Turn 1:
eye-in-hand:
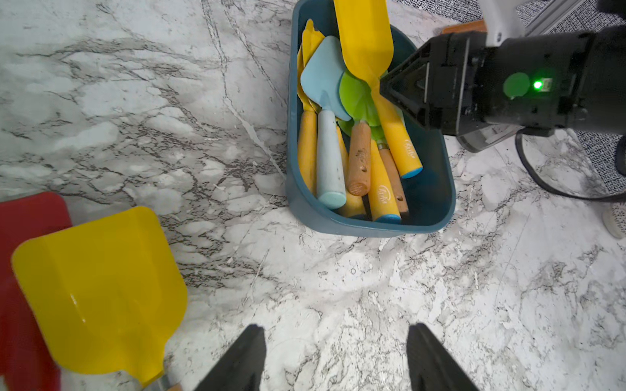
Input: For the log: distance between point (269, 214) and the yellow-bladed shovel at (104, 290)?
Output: roughly 116 millimeters
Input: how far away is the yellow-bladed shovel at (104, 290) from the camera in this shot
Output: The camera is 166 millimeters from the yellow-bladed shovel at (104, 290).
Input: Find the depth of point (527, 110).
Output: About 153 millimeters.
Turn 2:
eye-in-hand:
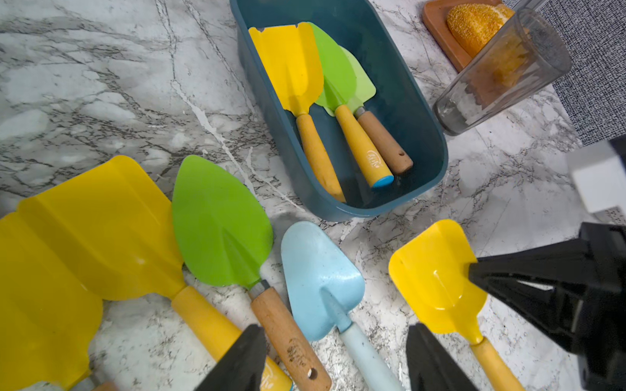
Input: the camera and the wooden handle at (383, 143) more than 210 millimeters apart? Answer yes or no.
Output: yes
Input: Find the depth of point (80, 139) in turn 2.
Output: That's 208 millimeters.
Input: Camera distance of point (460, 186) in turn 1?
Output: Its depth is about 333 millimeters.
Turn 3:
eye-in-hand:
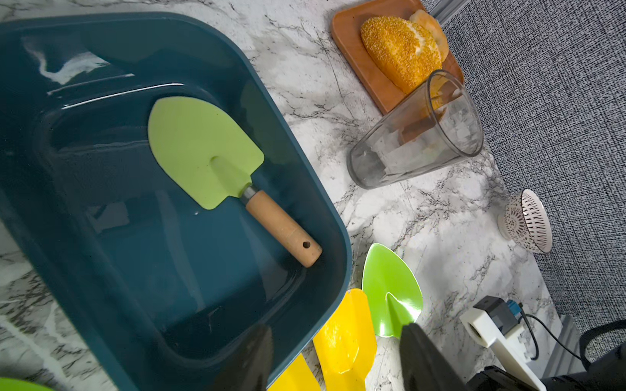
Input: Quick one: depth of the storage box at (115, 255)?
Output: 192 millimeters.
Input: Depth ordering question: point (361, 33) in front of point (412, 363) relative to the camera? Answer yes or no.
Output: no
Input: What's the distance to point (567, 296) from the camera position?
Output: Close to 526 millimeters.
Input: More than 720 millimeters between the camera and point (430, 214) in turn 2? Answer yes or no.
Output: no
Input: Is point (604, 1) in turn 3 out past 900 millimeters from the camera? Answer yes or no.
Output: no
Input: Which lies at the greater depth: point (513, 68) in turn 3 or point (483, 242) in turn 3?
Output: Point (513, 68) in turn 3 is the farther one.
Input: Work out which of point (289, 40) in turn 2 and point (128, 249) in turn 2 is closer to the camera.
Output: Going with point (128, 249) in turn 2.
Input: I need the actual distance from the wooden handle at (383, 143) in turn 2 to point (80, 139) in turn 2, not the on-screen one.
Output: About 263 millimeters.
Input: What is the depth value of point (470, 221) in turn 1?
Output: The camera is 316 millimeters from point (470, 221) in turn 1.
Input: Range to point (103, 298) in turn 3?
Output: Looks like 167 millimeters.
